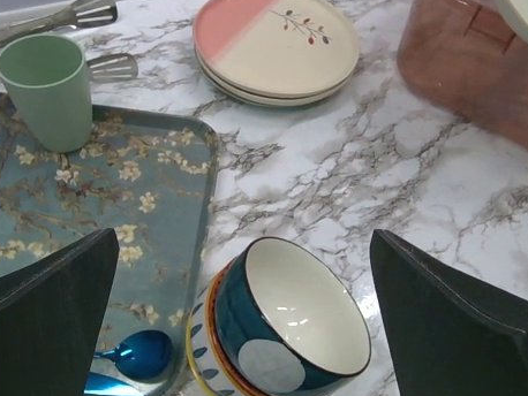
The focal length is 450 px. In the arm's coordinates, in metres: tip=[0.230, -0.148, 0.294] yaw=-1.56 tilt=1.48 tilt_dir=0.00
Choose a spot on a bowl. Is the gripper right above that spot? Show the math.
Bowl: pixel (288, 334)
Going straight down, the gripper lands at: (225, 367)
Gap right in the picture ≈ 0.036 m
Gap up in the picture ≈ 0.010 m
Picture right, in the arm's axes = (cos(yaw), sin(yaw)) = (cos(-1.56), sin(-1.56)) = (0.011, -1.000)
Picture up, in the arm's axes = (-sin(yaw), cos(yaw)) = (1.000, 0.011)
Move = gap right * picture right + gap up * picture up = 0.036 * (0.011, -1.000) + 0.010 * (1.000, 0.011) = (0.010, -0.036) m
Target = tip + move = (0.230, -0.148) + (0.010, -0.036) = (0.240, -0.184) m
Length of the move = sqrt(0.010^2 + (-0.036)^2) = 0.037 m
Lined up (within 0.02 m)? 0.037 >= 0.02, so no
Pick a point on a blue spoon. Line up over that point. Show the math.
Blue spoon: pixel (127, 357)
Going straight down, the gripper lands at: (225, 367)
Gap right in the picture ≈ -0.078 m
Gap up in the picture ≈ 0.023 m
Picture right, in the arm's axes = (cos(yaw), sin(yaw)) = (cos(-1.56), sin(-1.56)) = (0.011, -1.000)
Picture up, in the arm's axes = (-sin(yaw), cos(yaw)) = (1.000, 0.011)
Move = gap right * picture right + gap up * picture up = -0.078 * (0.011, -1.000) + 0.023 * (1.000, 0.011) = (0.022, 0.078) m
Target = tip + move = (0.230, -0.148) + (0.022, 0.078) = (0.252, -0.070) m
Length of the move = sqrt(0.022^2 + 0.078^2) = 0.081 m
Lined up before moving (within 0.02 m)? 0.081 >= 0.02, so no
